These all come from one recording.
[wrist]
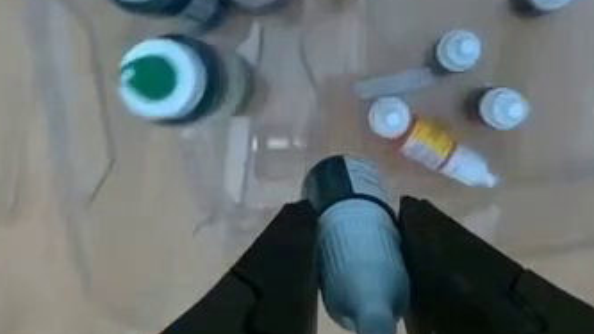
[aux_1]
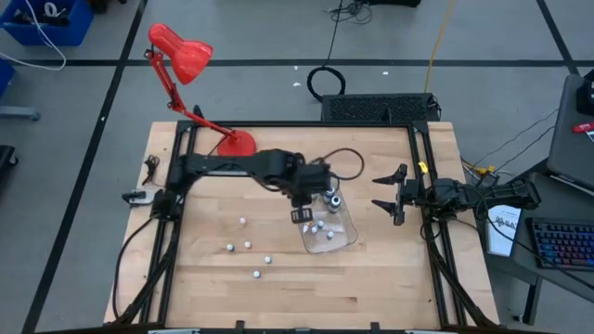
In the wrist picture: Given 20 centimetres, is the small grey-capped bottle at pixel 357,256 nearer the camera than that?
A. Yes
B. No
A
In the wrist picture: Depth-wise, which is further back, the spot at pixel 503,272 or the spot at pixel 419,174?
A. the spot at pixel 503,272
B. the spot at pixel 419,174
B
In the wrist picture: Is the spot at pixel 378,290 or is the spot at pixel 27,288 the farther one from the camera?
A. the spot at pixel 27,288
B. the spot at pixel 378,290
A
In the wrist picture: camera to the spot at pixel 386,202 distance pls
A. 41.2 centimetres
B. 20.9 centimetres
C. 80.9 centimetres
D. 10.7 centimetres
D
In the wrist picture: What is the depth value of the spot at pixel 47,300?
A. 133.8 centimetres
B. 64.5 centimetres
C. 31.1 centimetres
C
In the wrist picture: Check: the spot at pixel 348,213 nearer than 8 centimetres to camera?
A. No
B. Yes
A
